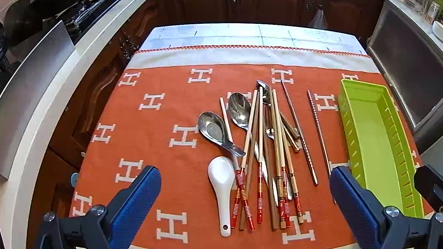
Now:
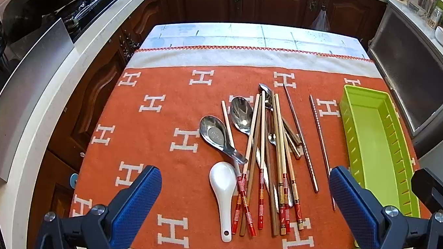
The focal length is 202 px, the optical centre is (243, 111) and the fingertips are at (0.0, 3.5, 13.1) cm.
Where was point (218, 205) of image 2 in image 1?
[217, 199]
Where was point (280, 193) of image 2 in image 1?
[279, 187]
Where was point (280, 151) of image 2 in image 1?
[278, 145]
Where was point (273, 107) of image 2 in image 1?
[270, 102]
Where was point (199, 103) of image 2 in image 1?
[197, 100]
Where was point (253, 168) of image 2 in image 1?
[251, 162]
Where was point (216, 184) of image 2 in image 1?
[215, 178]
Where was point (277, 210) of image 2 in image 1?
[277, 204]
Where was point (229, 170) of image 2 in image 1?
[228, 164]
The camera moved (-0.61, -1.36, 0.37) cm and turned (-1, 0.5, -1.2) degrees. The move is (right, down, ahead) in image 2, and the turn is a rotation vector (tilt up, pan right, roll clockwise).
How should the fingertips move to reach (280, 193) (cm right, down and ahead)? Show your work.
Same point in image 1: (279, 187)
Lens distortion: small
Corrected for the turn = (279, 187) rotated by (1, -0.5, 1.2) degrees = (275, 184)
Parallax in y = 184 - 193 = -9 px, too small to triangulate
Estimated depth: about 26.6 cm
Right of the camera: about 5.2 cm
Down from the camera: about 11.7 cm
From the fingertips = (right, down, depth) - fingertips = (5.2, 11.7, 26.6) - (0.0, 3.5, 13.1) = (5.2, 8.2, 13.5) cm
Between the fingers? no
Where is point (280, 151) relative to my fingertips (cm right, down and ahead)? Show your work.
Same point in image 1: (278, 145)
Lens distortion: small
Corrected for the turn = (278, 145) rotated by (1, -0.5, 1.2) degrees = (275, 142)
Parallax in y = 142 - 151 = -9 px, too small to triangulate
Estimated depth: about 30.4 cm
Right of the camera: about 5.7 cm
Down from the camera: about 6.2 cm
From the fingertips = (right, down, depth) - fingertips = (5.7, 6.2, 30.4) - (0.0, 3.5, 13.1) = (5.7, 2.7, 17.3) cm
Between the fingers? no
